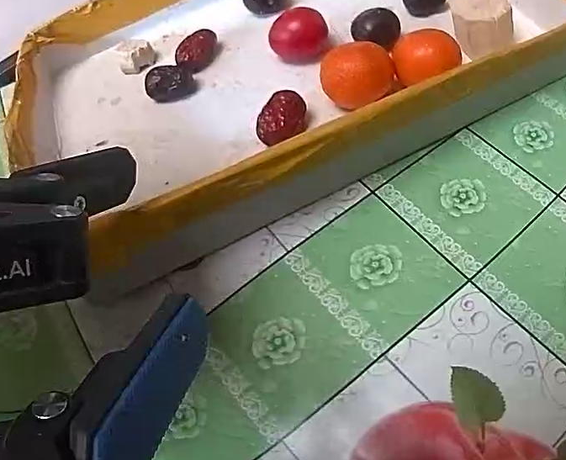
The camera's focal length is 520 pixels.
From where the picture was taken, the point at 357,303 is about 7.7 inches away.
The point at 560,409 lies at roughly 6.2 inches from the camera.
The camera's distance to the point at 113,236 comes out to 7.0 inches.
